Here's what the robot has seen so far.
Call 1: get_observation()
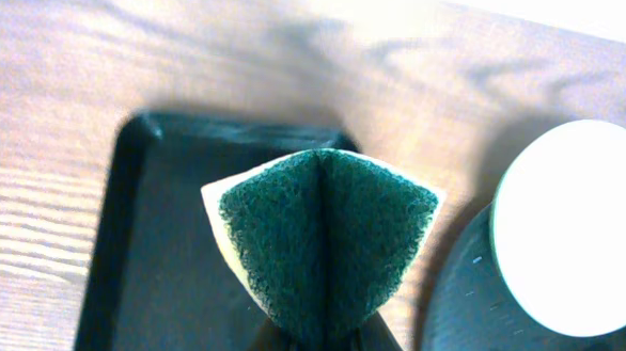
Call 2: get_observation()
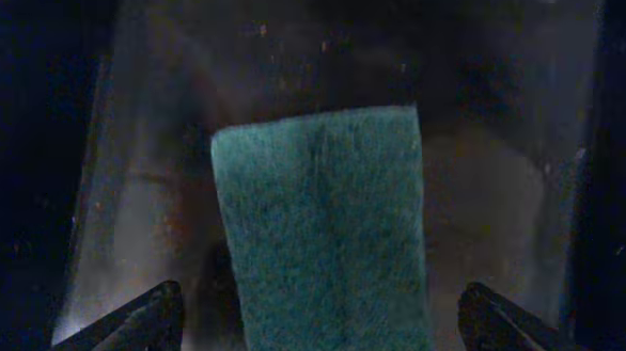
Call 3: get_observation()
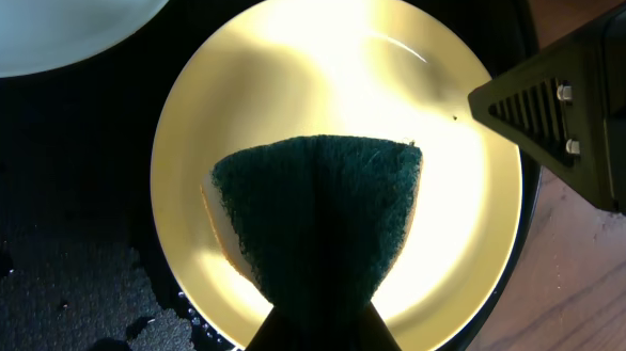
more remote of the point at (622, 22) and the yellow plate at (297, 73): The yellow plate at (297, 73)
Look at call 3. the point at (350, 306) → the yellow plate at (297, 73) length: 14.0 centimeters
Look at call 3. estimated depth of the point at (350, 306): 6.9 centimeters
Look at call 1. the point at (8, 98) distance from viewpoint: 29.8 centimeters
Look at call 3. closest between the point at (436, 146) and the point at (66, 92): The point at (66, 92)
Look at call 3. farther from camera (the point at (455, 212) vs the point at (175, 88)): The point at (455, 212)
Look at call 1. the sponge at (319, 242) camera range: 7.7 centimeters
